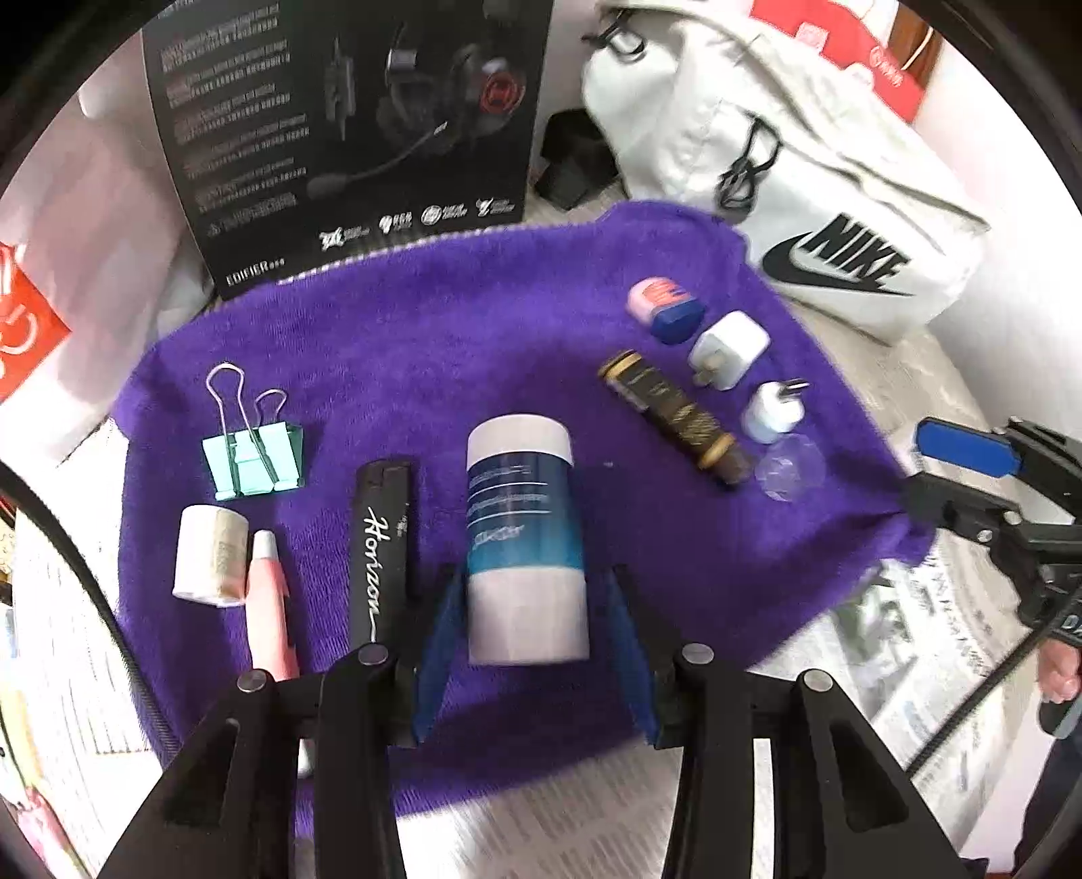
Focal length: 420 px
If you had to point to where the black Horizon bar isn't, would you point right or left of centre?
right
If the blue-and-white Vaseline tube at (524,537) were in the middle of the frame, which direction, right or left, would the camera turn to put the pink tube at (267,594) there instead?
left
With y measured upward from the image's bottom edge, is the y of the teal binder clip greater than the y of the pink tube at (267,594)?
yes
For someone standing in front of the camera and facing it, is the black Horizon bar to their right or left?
right
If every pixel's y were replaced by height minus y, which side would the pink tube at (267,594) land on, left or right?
left
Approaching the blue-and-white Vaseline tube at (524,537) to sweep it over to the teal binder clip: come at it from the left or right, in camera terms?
right
